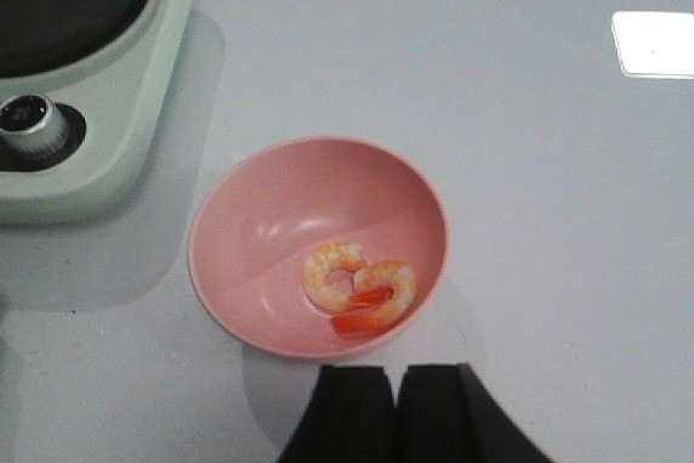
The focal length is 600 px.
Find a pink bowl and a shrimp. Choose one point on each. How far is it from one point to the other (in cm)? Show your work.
Pink bowl: pixel (303, 195), depth ≈ 35.7 cm
Shrimp: pixel (384, 277), depth ≈ 34.2 cm
Gap in the image plane ≈ 6.8 cm
Depth gap = 35.7 − 34.2 = 1.5 cm
Distance = √(gap in the image plane² + depth gap²) = √(6.8² + 1.5²) = 7.0 cm
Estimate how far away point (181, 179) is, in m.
0.403
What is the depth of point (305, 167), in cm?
35.0
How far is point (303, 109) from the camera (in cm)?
43.5
